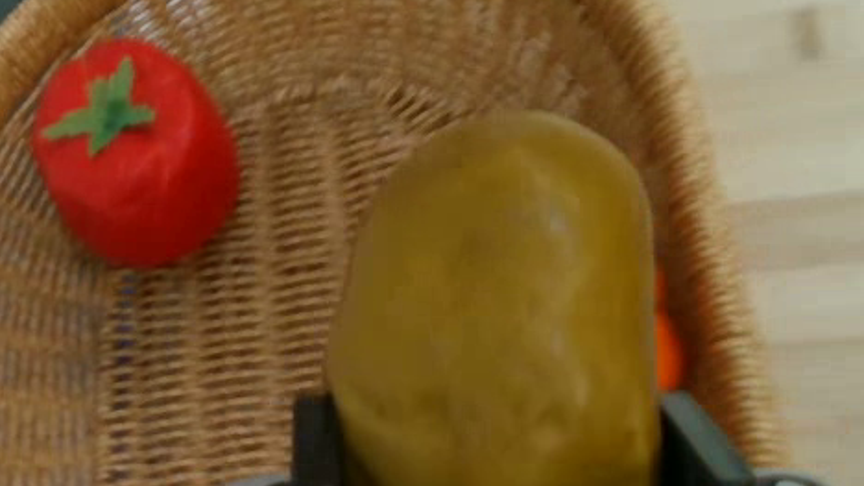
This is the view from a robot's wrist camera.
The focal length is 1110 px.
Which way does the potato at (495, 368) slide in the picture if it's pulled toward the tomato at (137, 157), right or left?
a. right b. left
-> b. left
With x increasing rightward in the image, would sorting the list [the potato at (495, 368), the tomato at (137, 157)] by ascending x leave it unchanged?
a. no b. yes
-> a. no
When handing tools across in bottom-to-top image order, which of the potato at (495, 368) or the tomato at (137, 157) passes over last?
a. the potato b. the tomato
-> b. the tomato
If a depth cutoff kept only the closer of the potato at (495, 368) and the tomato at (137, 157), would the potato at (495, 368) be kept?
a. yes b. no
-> a. yes
